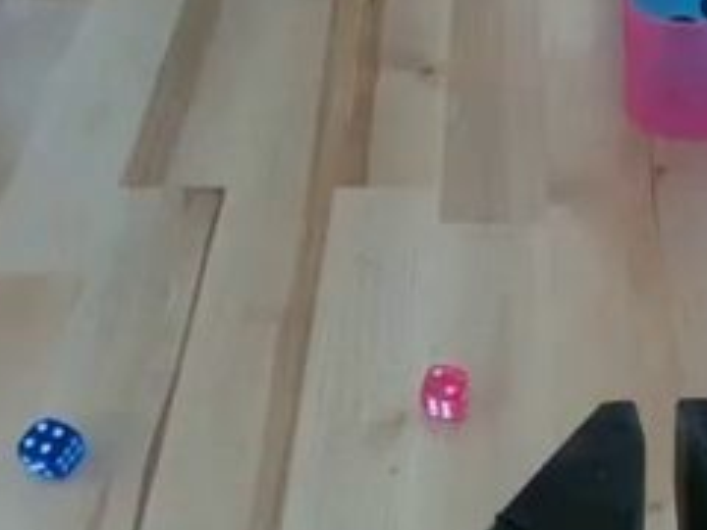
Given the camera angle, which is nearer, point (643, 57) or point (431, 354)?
point (431, 354)

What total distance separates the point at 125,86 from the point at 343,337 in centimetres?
17.7

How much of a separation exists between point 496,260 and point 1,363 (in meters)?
0.18

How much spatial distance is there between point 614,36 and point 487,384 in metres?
0.21

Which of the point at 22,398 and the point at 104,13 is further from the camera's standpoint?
the point at 104,13

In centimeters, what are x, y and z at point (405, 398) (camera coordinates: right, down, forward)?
(1.9, 4.7, 33.7)

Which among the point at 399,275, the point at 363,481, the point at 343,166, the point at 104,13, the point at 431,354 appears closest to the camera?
the point at 363,481

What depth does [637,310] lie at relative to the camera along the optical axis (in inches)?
13.67

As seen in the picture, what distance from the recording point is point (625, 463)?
8.3cm

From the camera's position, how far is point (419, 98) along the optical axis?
0.44 m

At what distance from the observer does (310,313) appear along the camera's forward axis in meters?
0.37

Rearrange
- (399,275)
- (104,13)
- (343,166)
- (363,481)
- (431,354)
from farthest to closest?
(104,13) > (343,166) > (399,275) > (431,354) > (363,481)

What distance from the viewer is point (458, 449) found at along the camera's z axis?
0.32 metres

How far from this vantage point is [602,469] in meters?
0.08

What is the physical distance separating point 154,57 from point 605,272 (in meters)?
0.24

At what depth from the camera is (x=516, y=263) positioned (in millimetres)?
369

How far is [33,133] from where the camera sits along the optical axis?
446 mm

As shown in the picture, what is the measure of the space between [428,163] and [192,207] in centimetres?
9.6

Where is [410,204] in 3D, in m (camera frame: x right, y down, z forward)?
(0.024, -0.025, 0.395)

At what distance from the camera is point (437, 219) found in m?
0.39

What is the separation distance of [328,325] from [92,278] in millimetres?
93

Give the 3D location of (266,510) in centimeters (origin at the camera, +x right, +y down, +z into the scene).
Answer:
(-2.6, 7.9, 31.8)

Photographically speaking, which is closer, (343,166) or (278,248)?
(278,248)
